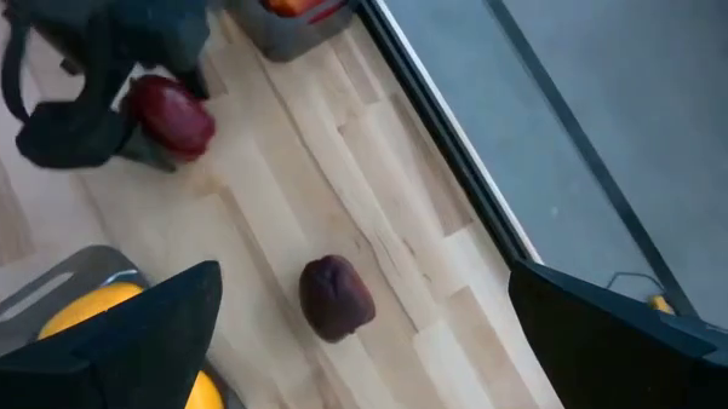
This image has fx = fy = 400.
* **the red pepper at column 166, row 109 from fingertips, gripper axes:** 0.14 m left, 0.03 m up, 0.21 m forward
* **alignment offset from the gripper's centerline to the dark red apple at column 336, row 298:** 0.01 m left, 0.13 m down
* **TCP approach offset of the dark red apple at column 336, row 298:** 0.20 m
